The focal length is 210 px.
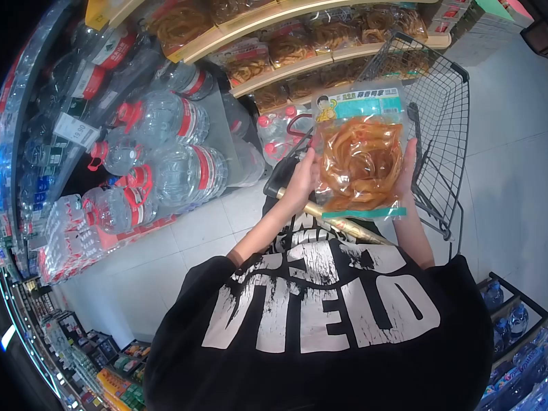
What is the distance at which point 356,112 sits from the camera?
33.1 cm

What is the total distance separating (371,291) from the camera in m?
0.235

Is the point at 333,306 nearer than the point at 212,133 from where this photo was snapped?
Yes

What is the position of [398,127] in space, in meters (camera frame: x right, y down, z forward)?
(0.206, -0.136, 0.296)

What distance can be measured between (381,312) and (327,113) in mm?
340

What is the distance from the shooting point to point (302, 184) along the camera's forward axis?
14.48 inches

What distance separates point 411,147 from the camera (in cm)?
28.2

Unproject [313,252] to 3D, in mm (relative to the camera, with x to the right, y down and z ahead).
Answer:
(66, 79, 342)

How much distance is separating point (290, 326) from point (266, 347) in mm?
44

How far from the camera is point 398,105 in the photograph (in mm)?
282

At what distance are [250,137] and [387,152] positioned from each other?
1147 millimetres

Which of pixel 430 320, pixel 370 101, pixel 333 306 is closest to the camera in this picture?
pixel 430 320

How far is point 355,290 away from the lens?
0.251 meters

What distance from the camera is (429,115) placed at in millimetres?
730

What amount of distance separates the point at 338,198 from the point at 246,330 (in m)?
0.293

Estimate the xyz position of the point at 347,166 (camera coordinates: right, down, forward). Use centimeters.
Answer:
(13.2, -7.1, 36.4)

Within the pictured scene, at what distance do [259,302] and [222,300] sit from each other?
0.186 ft

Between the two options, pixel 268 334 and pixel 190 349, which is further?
pixel 268 334

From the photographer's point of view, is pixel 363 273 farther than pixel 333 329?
Yes

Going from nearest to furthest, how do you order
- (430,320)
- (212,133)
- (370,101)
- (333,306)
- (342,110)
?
(430,320) → (333,306) → (370,101) → (342,110) → (212,133)

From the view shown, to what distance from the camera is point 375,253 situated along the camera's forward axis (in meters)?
0.312

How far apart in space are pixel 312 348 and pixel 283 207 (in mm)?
243

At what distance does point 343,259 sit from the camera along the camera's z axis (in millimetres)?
302
